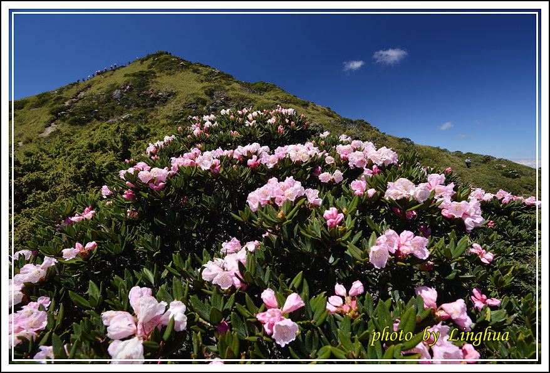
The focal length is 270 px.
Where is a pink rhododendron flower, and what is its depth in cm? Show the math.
Pixel: (277, 318)
Edge pixels: (272, 289), (283, 346)
Apparent span = sqrt((283 - 272)**2 + (346 - 289)**2) = 58 px
Actual span ~ 8.3 cm
Depth = focal length * actual span / apparent span = 270 * 8.3 / 58 = 38.6 cm
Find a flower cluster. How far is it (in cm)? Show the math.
Pixel: (140, 323)
Edge pixels: (108, 349), (178, 300)
Apparent span = sqrt((178 - 108)**2 + (349 - 300)**2) = 85 px
Actual span ~ 12.2 cm
Depth = focal length * actual span / apparent span = 270 * 12.2 / 85 = 38.8 cm
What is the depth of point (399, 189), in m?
0.538
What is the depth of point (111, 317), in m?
0.381
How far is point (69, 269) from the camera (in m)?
0.559
